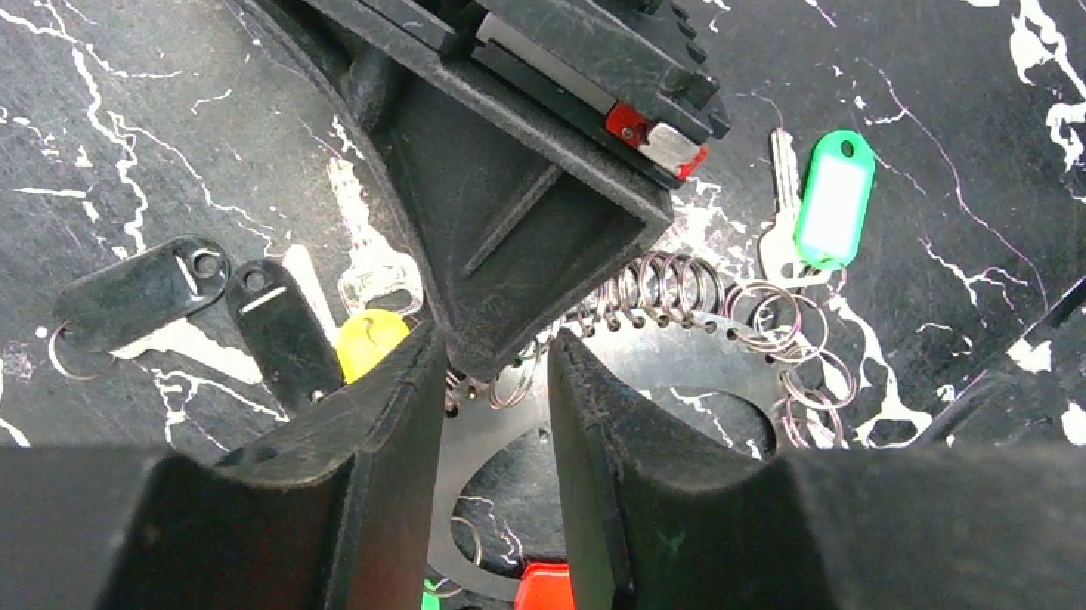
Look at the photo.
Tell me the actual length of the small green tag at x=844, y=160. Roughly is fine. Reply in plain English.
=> It's about 5 centimeters long.
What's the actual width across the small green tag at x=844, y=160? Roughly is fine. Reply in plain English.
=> 2 centimeters, roughly.
